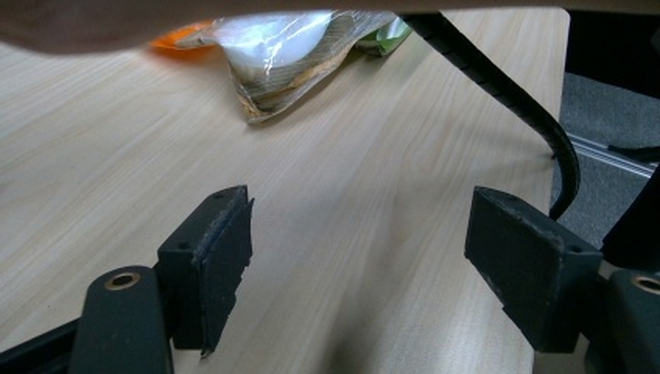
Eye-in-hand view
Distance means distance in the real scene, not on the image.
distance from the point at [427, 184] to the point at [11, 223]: 0.210 metres
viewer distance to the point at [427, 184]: 0.191 metres
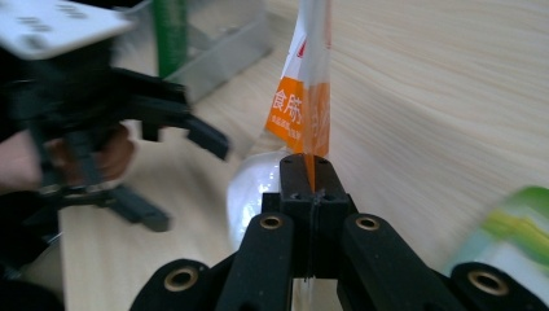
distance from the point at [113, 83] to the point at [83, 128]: 0.041 metres
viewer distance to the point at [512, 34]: 0.269 metres
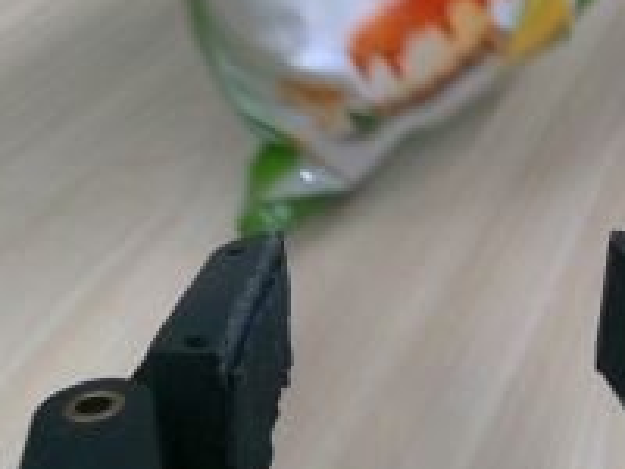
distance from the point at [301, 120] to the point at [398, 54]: 0.031 metres
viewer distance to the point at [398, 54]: 0.177 metres
